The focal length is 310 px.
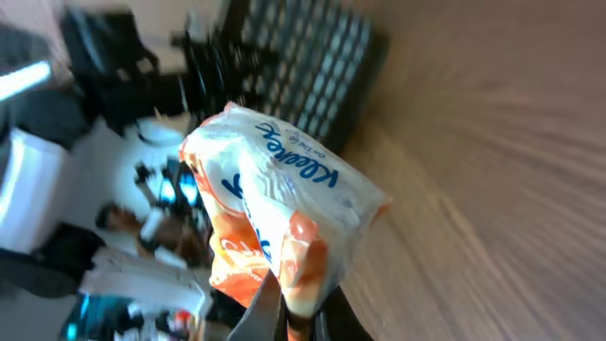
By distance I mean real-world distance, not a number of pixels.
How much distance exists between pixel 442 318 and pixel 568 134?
190 mm

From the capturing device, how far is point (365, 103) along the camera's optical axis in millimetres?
559

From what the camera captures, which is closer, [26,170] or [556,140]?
[556,140]

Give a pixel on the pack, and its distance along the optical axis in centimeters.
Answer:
[276, 190], 8.3 centimeters

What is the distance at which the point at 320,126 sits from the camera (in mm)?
562

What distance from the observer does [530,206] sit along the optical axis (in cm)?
24.4

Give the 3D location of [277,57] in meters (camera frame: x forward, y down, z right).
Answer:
(0.488, -0.178, -0.036)

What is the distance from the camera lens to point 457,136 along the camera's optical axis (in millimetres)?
339

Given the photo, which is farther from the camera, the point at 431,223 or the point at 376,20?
the point at 376,20

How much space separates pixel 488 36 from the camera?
33.9 cm

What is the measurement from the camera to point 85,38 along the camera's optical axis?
31.9 cm

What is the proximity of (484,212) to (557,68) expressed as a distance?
0.445 ft

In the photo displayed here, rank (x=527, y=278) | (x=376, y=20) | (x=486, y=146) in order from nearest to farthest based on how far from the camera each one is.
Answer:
(x=527, y=278) → (x=486, y=146) → (x=376, y=20)

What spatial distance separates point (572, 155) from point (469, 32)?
0.21 m

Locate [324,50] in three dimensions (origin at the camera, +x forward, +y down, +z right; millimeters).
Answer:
(493, -191, 39)

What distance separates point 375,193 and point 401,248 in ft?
1.02

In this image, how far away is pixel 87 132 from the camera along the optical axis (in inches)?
14.27

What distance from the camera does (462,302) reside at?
0.28 meters
